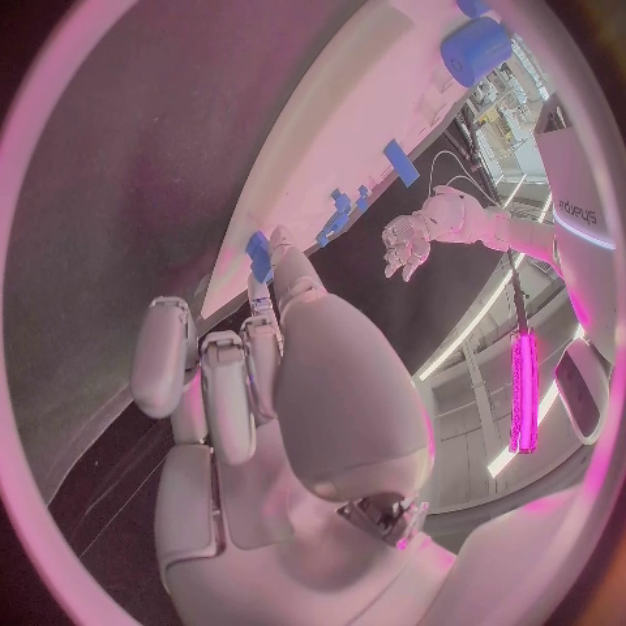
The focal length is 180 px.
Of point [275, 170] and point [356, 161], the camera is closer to point [275, 170].
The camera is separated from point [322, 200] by 12.9 centimeters.
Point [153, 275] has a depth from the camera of 6.9 centimeters.
